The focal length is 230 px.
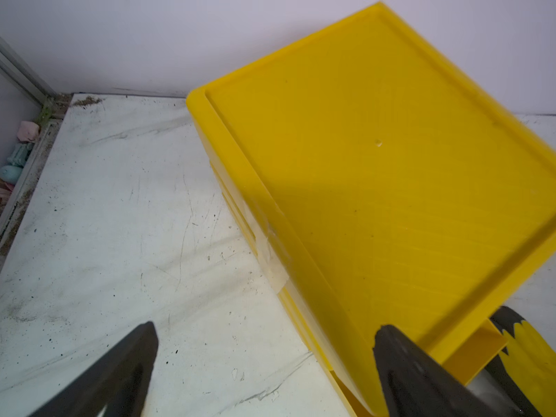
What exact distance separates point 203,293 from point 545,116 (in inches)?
27.05

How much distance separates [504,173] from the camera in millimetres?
152

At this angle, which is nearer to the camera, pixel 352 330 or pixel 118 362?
pixel 118 362

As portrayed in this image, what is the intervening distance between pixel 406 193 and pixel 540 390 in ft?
1.078

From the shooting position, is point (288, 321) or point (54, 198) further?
point (54, 198)

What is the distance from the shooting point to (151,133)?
41.1cm

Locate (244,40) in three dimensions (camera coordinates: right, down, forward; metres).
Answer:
(-0.051, -0.238, 0.351)

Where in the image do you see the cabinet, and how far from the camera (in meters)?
(391, 163), 0.151 meters

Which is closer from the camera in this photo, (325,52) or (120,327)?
(325,52)

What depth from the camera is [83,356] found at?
0.964 ft

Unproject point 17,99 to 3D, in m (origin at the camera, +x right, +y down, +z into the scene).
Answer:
(-0.484, -0.189, 0.411)

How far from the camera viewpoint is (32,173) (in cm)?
38.6

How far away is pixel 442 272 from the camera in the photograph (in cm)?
13.0

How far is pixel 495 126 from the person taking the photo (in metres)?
0.163

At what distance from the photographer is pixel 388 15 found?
191 millimetres

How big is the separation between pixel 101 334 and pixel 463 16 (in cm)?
61.7

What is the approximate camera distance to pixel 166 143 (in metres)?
0.405

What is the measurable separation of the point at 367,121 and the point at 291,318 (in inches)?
9.59
